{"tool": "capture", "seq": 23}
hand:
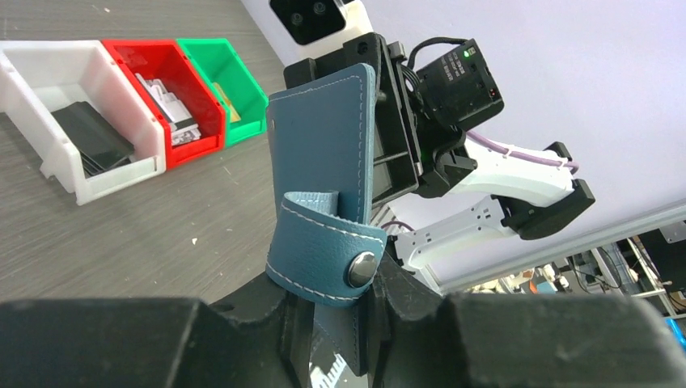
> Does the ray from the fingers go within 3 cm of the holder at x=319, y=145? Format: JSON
{"estimate": false}
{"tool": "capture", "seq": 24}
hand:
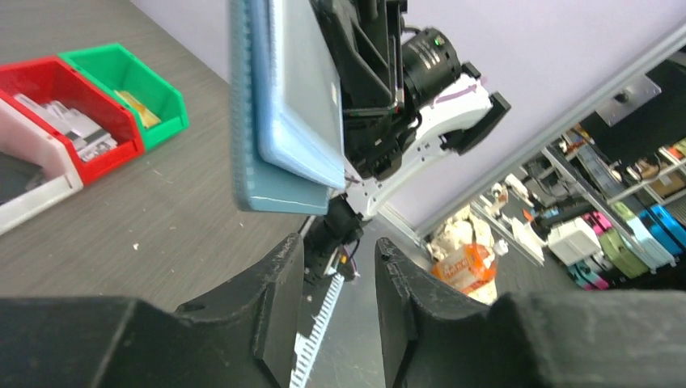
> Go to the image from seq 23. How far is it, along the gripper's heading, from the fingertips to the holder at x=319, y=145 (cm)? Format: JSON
{"estimate_cm": 0.7}
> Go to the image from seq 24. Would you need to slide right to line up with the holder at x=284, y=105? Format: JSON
{"estimate": false}
